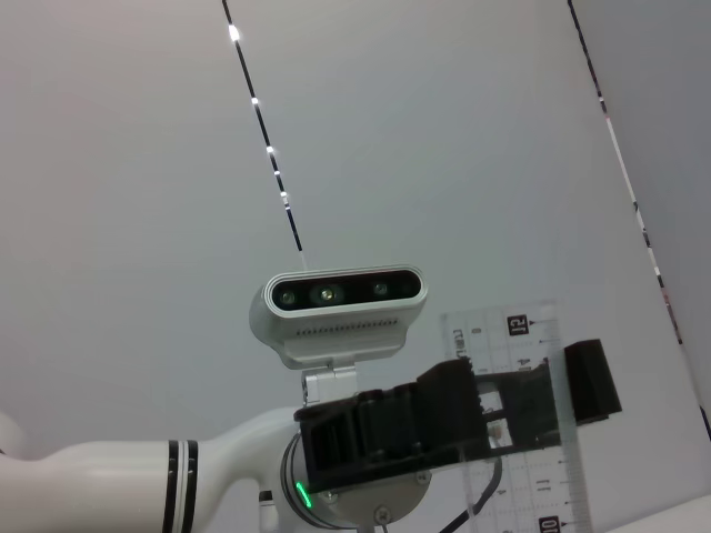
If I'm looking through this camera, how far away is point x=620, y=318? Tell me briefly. About 81.0 cm.
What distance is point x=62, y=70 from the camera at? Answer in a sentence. It's about 77.5 cm away.
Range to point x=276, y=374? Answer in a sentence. The depth is 77.9 cm.
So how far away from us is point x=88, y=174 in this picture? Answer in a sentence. Its depth is about 77.3 cm.
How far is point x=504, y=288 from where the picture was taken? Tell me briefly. About 80.5 cm.
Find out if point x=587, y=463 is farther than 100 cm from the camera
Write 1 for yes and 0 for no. 0
